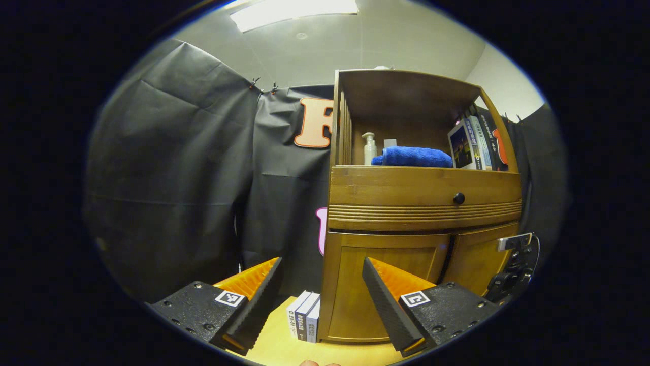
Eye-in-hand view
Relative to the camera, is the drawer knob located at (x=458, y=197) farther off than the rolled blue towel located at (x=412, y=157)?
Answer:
No.
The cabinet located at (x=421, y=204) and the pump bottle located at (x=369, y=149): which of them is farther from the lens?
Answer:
It's the pump bottle.
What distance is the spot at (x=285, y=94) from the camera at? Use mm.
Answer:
About 798 mm.
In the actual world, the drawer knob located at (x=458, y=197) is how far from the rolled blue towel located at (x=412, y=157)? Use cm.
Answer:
About 14.7 cm.
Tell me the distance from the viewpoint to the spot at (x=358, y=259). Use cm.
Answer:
Approximately 30.7 cm.
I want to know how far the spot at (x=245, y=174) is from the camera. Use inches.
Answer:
That's 23.4 in.
